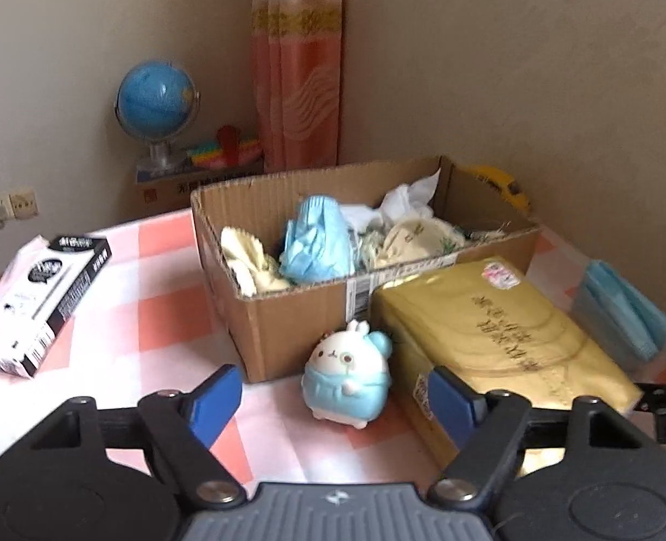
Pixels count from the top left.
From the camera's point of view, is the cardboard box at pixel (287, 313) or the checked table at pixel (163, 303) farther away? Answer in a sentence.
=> As for the checked table at pixel (163, 303) and the cardboard box at pixel (287, 313), the farther away is the checked table.
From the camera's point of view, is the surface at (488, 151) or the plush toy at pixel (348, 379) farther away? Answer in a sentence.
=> As for the plush toy at pixel (348, 379) and the surface at (488, 151), the farther away is the surface at (488, 151).
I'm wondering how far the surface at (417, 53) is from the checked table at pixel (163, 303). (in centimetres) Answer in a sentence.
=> The distance separating the checked table at pixel (163, 303) and the surface at (417, 53) is roughly 51.5 centimetres.
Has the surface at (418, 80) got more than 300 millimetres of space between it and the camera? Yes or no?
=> yes
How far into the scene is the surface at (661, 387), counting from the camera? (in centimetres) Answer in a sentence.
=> From where the picture was taken, the surface at (661, 387) is about 17.6 centimetres away.
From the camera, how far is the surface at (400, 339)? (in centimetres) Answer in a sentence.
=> The surface at (400, 339) appears at a camera distance of 20.4 centimetres.
